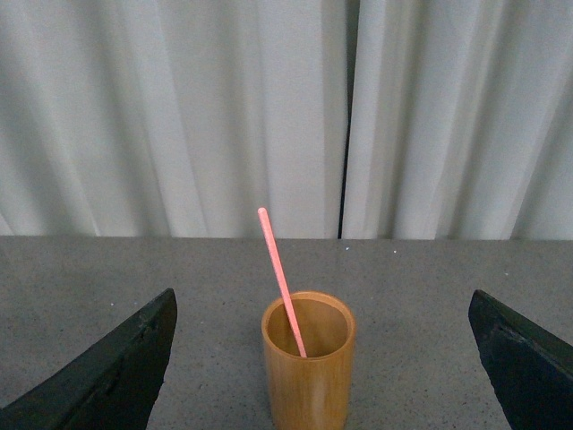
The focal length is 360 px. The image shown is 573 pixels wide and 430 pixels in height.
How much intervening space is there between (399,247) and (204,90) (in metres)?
0.412

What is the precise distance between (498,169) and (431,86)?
0.637 feet

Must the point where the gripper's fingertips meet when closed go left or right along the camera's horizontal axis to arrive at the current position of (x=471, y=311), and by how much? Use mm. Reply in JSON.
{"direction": "right", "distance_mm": 44}

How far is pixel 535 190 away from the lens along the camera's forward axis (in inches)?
24.68

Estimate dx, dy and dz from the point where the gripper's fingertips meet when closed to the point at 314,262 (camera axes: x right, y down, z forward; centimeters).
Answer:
(3.7, 4.9, 49.2)

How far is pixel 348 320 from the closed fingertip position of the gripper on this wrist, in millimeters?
220

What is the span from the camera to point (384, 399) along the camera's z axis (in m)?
0.380

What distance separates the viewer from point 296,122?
1.785ft

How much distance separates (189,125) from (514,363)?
0.539m

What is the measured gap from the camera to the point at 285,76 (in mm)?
512

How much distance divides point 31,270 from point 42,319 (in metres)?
0.138

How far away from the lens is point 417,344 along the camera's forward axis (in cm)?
44.2

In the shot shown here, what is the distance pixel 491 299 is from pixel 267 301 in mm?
440

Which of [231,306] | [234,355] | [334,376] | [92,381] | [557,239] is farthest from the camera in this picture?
[557,239]

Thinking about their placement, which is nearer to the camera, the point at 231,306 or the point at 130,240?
the point at 231,306

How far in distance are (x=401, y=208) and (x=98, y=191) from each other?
55.1 centimetres

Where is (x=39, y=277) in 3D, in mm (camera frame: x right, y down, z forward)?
(-404, 94, 576)

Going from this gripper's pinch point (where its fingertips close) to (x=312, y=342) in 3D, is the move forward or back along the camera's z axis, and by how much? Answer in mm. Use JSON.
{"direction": "forward", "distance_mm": 258}

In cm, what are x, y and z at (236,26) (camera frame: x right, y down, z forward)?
(-7.2, -27.7, 50.7)

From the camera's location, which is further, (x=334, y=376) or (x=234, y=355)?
(x=234, y=355)

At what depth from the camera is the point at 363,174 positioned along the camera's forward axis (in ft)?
1.926

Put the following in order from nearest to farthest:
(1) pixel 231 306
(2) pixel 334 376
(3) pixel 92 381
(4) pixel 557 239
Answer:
(3) pixel 92 381
(2) pixel 334 376
(1) pixel 231 306
(4) pixel 557 239

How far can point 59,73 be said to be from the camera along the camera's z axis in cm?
52.7

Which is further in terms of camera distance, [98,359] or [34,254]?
[34,254]

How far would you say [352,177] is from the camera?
601mm

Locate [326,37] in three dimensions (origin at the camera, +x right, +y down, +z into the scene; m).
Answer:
(0.053, -0.247, 0.479)

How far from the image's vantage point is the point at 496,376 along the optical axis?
0.088 metres
